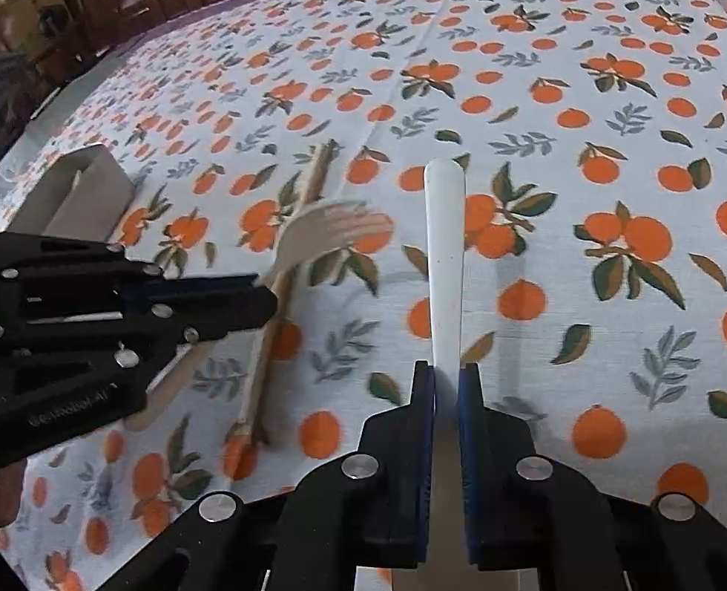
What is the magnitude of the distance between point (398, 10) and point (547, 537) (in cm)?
50.6

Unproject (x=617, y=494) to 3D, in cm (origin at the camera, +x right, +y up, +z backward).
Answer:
(8.6, -7.3, -13.3)

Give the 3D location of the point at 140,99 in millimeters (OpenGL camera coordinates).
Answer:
(-323, 259, -542)

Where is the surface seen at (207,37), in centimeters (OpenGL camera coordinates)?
(-26.7, 39.7, -61.6)

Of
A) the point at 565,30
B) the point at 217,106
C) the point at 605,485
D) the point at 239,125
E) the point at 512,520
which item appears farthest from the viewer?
the point at 217,106

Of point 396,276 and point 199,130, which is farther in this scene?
point 199,130

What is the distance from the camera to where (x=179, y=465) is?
202 mm

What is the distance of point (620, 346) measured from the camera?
0.16 m

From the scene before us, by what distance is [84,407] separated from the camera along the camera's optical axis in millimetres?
104

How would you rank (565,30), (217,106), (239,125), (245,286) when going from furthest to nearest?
(217,106) > (239,125) > (565,30) > (245,286)

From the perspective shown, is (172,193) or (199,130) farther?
(199,130)

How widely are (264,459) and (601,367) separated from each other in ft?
0.48

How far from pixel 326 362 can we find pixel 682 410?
0.501ft

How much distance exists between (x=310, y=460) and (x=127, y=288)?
10.1 centimetres

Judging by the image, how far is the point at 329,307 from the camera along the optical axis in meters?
0.22

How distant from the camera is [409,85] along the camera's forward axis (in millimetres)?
319

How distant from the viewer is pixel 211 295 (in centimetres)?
16.5

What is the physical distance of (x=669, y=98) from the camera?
0.751 feet

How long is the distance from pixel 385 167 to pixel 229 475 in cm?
19.3

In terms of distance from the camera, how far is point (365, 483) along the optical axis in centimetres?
7.7

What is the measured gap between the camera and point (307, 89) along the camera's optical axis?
1.211ft

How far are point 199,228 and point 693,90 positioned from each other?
1.167 feet

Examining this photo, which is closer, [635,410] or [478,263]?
[635,410]
